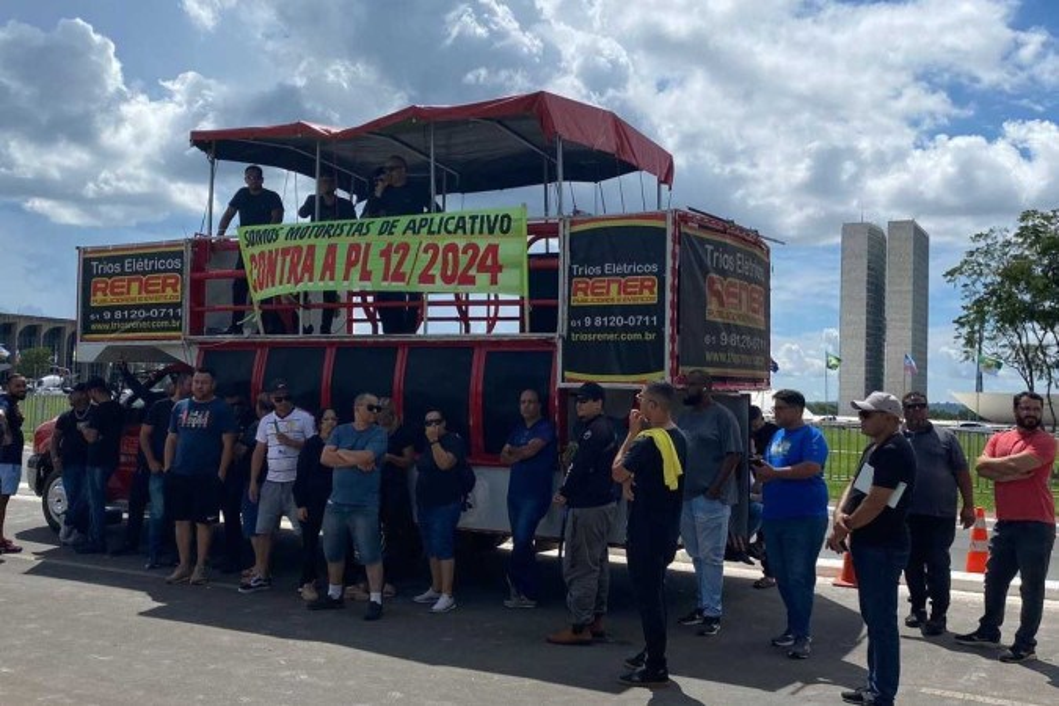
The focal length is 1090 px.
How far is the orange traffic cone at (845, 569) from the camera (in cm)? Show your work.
Endpoints: (845, 551), (845, 587)
True size ~ 32.2 cm
Size in pixels = 587 - 551 = 36 px
Depth = focal length * true size / size in pixels = 1090 * 32.2 / 36 = 974.9 cm
